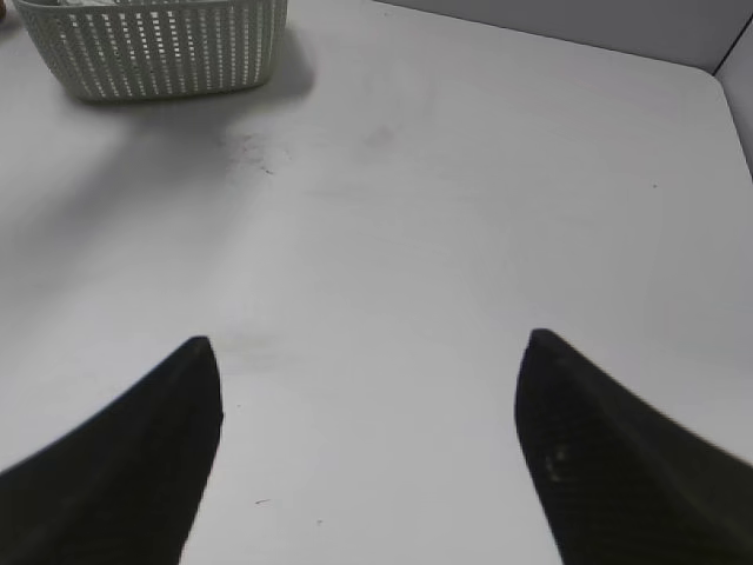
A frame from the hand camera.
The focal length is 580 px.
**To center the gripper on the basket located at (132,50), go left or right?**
Left.

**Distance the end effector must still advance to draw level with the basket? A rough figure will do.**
Around 37 centimetres.

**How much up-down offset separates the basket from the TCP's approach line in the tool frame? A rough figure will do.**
4 centimetres up.

